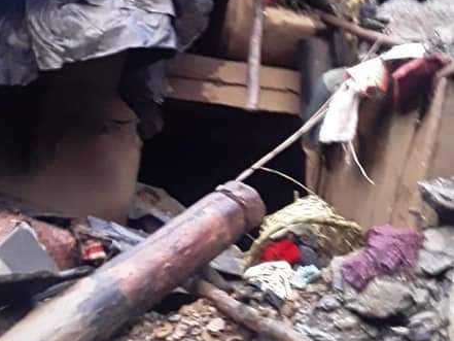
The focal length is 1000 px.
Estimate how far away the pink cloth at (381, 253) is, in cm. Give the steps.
Endpoints: (339, 270), (423, 236)
Physical size ≈ 39.4 cm
Size in pixels = sqrt((423 - 339)^2 + (270 - 236)^2) = 91 px
Depth = focal length * physical size / size in pixels = 1000 * 39.4 / 91 = 433.0 cm
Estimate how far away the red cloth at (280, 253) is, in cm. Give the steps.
Endpoints: (260, 254), (301, 254)
Physical size ≈ 19.8 cm
Size in pixels = 301 - 260 = 41 px
Depth = focal length * physical size / size in pixels = 1000 * 19.8 / 41 = 482.9 cm
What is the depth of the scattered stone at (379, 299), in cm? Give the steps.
Endpoints: (347, 302), (413, 302)
Physical size ≈ 28.2 cm
Size in pixels = 413 - 347 = 66 px
Depth = focal length * physical size / size in pixels = 1000 * 28.2 / 66 = 427.3 cm
